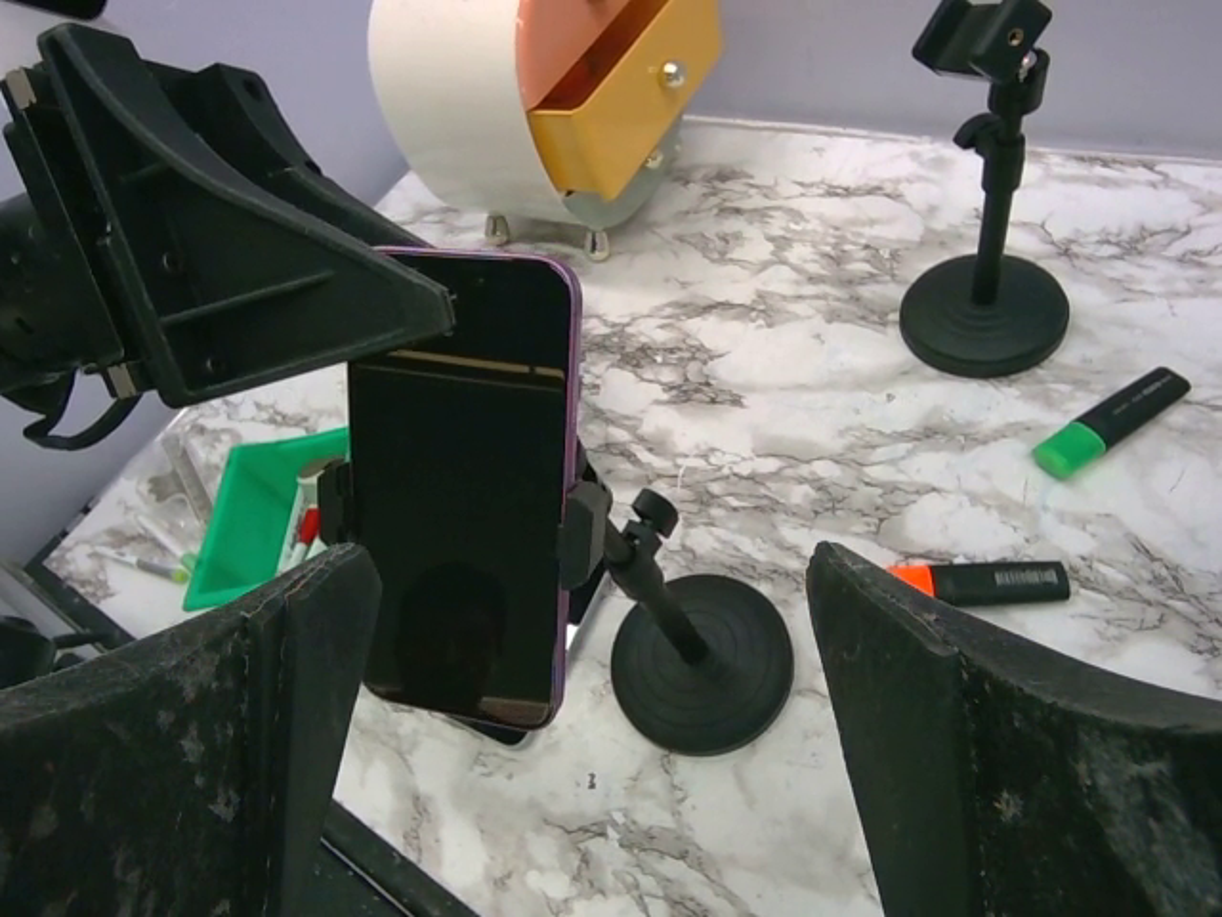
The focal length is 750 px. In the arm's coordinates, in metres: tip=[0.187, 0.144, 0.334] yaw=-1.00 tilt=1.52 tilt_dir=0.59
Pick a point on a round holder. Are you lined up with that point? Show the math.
Round holder: at (711, 707)
Spot straight below the gripper: (774, 849)
Gap right in the image ≈ -0.026 m
Gap up in the image ≈ 0.073 m
Image right, in the arm's axes = (cos(yaw), sin(yaw)) = (cos(-1.00), sin(-1.00)) = (0.540, -0.841)
Image up, in the arm's axes = (-sin(yaw), cos(yaw)) = (0.841, 0.540)
Move = gap right · image right + gap up · image up = -0.026 · (0.540, -0.841) + 0.073 · (0.841, 0.540) = (0.047, 0.061) m
Target = tip + move = (0.187, 0.144) + (0.047, 0.061) = (0.234, 0.205) m
Length of the move = √(0.047² + 0.061²) = 0.077 m
Lined up (within 0.02 m)? 0.077 ≥ 0.02, so no
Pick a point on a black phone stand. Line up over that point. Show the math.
Black phone stand: at (701, 658)
Spot straight below the gripper: (774, 849)
Gap right in the image ≈ -0.029 m
Gap up in the image ≈ 0.102 m
Image right, in the arm's axes = (cos(yaw), sin(yaw)) = (cos(-1.00), sin(-1.00)) = (0.540, -0.841)
Image up, in the arm's axes = (-sin(yaw), cos(yaw)) = (0.841, 0.540)
Move = gap right · image right + gap up · image up = -0.029 · (0.540, -0.841) + 0.102 · (0.841, 0.540) = (0.070, 0.079) m
Target = tip + move = (0.187, 0.144) + (0.070, 0.079) = (0.257, 0.223) m
Length of the move = √(0.070² + 0.079²) = 0.106 m
Lined up before moving (within 0.02 m)? 0.106 ≥ 0.02, so no
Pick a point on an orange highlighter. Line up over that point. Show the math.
Orange highlighter: at (1033, 581)
Spot straight below the gripper: (774, 849)
Gap right in the image ≈ 0.165 m
Gap up in the image ≈ 0.126 m
Image right, in the arm's axes = (cos(yaw), sin(yaw)) = (cos(-1.00), sin(-1.00)) = (0.540, -0.841)
Image up, in the arm's axes = (-sin(yaw), cos(yaw)) = (0.841, 0.540)
Move = gap right · image right + gap up · image up = 0.165 · (0.540, -0.841) + 0.126 · (0.841, 0.540) = (0.195, -0.071) m
Target = tip + move = (0.187, 0.144) + (0.195, -0.071) = (0.382, 0.073) m
Length of the move = √(0.195² + (-0.071)²) = 0.208 m
Lined up before moving (within 0.02 m)? 0.208 ≥ 0.02, so no
